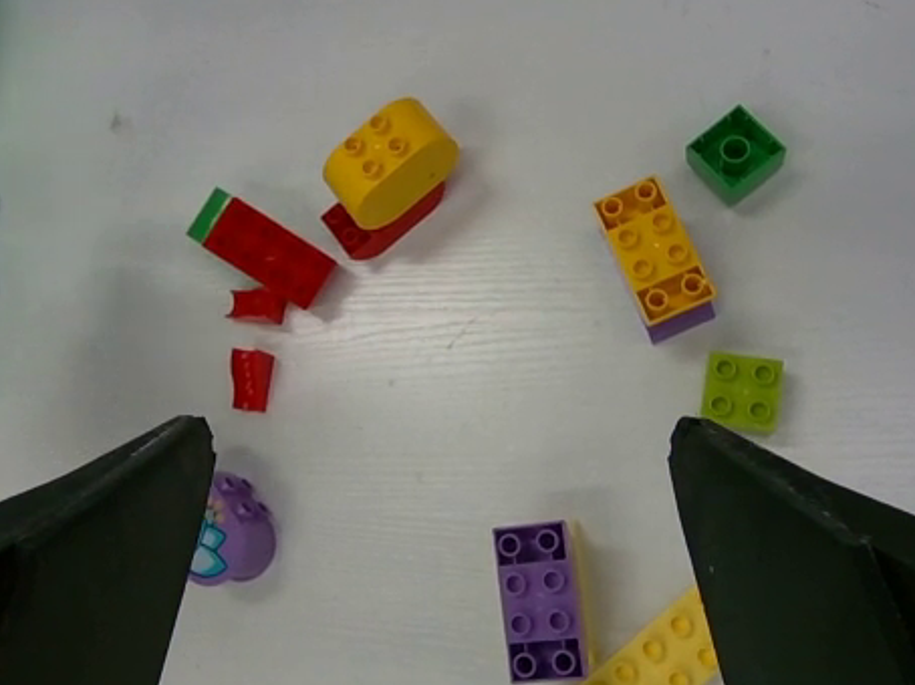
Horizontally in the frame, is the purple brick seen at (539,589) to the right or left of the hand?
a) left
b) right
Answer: b
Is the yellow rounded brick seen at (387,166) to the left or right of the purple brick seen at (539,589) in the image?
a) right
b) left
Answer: b
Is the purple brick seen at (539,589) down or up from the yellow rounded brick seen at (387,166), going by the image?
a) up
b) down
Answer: b
